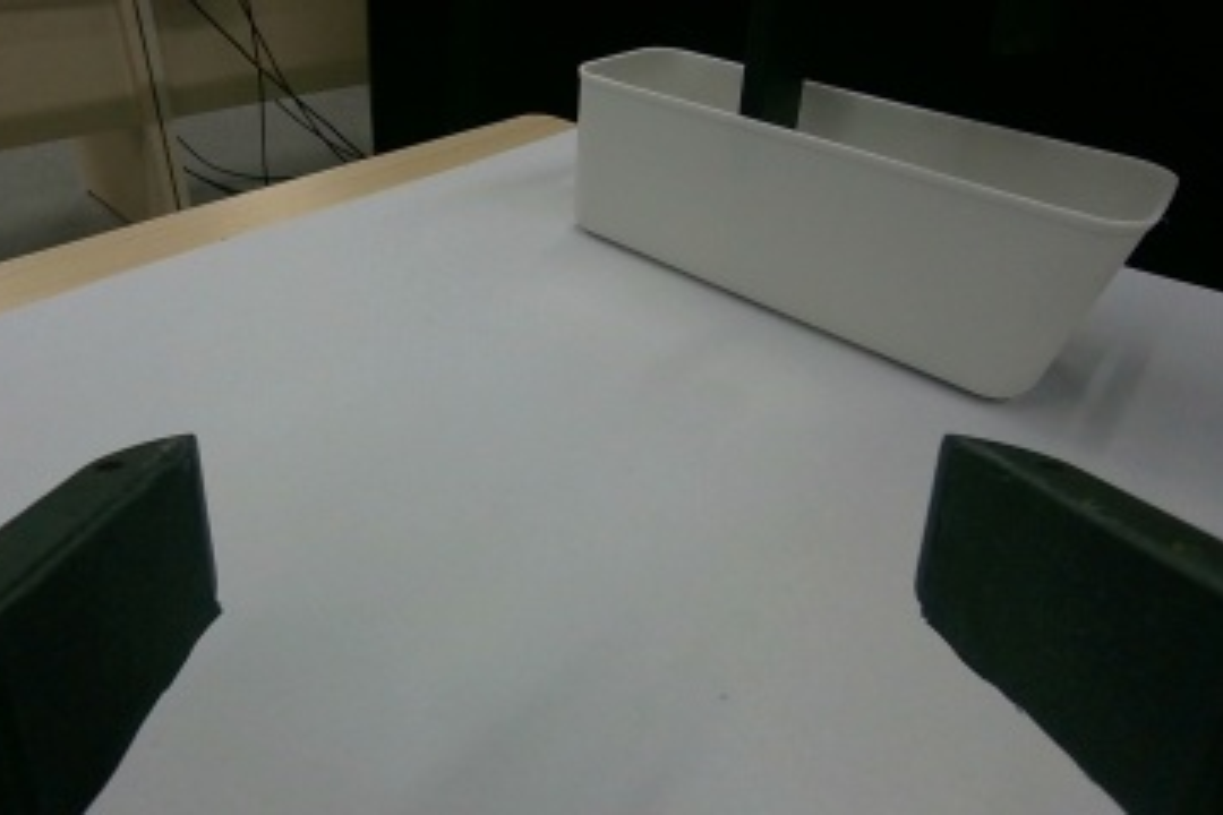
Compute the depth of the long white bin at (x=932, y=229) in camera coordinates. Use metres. About 0.321 metres
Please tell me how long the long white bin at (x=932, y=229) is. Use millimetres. About 256 millimetres
